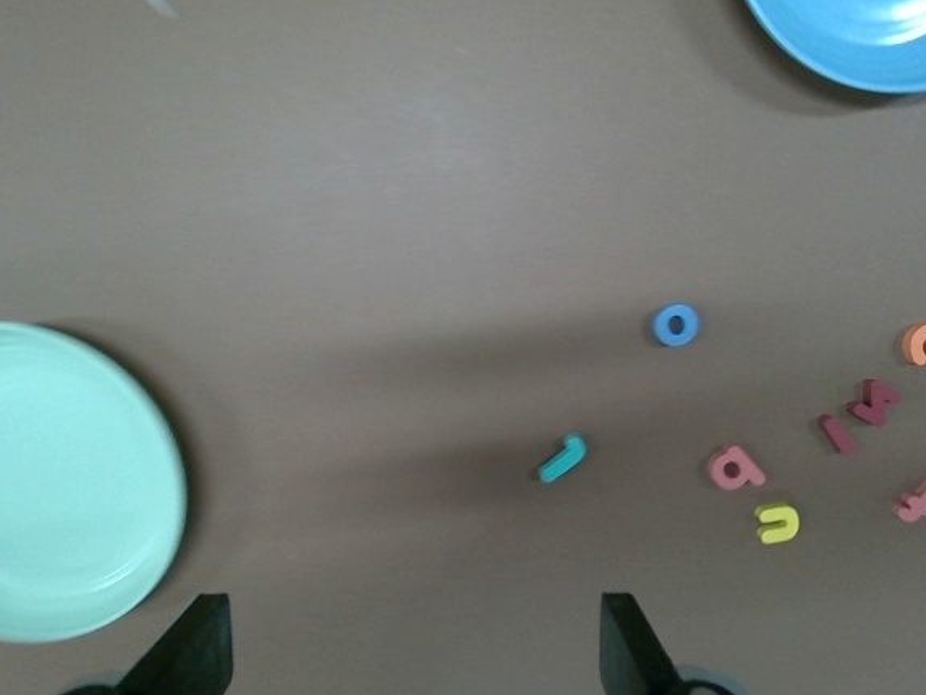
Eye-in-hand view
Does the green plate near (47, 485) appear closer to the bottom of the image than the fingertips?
No.

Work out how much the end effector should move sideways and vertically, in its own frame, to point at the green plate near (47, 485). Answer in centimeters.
Move 24.4 centimeters left and 3.0 centimeters down.

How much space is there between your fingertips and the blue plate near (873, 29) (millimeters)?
Approximately 383 millimeters.

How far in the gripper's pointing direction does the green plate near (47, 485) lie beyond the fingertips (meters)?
Roughly 0.219 meters ahead of the tips.

